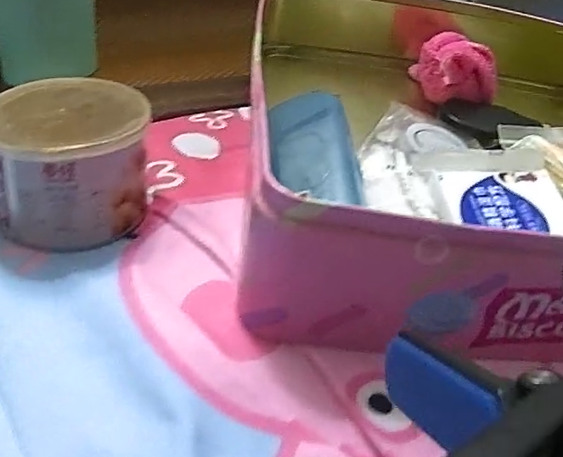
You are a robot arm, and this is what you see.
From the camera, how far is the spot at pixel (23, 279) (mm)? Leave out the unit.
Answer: 266
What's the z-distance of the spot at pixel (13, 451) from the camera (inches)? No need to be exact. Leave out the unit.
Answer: 8
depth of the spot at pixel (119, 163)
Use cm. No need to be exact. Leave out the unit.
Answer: 28
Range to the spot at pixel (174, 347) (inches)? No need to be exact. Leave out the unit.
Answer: 10
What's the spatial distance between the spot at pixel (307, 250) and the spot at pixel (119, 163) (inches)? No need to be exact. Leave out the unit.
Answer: 4
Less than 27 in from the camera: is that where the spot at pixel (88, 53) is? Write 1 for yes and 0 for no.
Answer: 1
